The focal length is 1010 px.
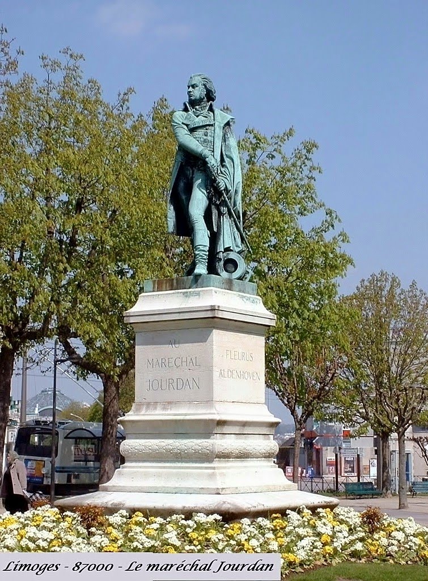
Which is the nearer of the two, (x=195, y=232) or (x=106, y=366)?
(x=195, y=232)

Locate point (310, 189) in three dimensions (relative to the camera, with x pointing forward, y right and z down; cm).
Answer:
(3247, 312, -323)

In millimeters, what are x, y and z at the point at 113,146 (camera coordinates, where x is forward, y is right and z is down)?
(28062, -2788, -4008)

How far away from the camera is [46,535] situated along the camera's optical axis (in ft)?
33.2

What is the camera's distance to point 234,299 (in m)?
12.6

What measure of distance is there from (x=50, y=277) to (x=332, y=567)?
17672 mm

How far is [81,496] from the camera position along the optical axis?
1256 cm

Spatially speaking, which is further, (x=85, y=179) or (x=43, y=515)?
(x=85, y=179)

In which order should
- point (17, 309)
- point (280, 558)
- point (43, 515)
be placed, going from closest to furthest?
point (280, 558) < point (43, 515) < point (17, 309)

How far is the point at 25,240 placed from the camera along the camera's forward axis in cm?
2539

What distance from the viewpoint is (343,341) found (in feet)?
110

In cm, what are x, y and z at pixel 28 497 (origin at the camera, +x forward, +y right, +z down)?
(1970, -363, 403)

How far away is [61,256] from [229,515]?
53.0 feet

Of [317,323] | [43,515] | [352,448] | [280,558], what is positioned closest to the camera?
[280,558]

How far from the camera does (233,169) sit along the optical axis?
44.8 feet

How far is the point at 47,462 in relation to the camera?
40.0 meters

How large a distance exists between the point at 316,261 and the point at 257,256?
8.92 feet

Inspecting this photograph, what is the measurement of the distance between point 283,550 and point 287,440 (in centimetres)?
5380

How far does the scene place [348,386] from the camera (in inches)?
1628

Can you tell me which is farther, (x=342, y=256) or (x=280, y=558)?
(x=342, y=256)

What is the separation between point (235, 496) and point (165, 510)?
82 cm

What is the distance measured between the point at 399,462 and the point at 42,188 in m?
14.3

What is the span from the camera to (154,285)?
13008mm
